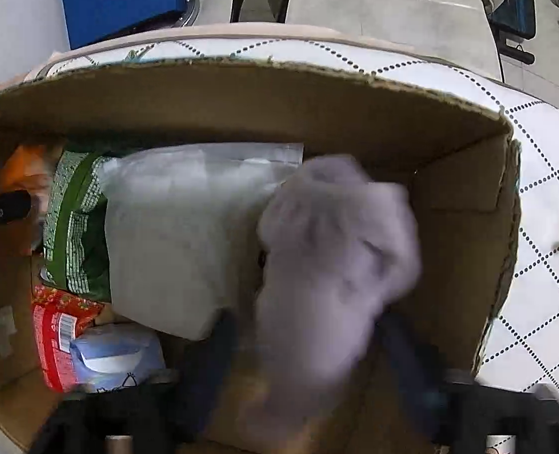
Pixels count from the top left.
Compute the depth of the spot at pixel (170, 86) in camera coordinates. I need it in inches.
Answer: Around 4.0 inches.
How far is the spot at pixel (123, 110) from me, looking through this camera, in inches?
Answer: Around 5.3 inches.
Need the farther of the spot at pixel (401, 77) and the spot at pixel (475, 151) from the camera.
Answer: The spot at pixel (401, 77).
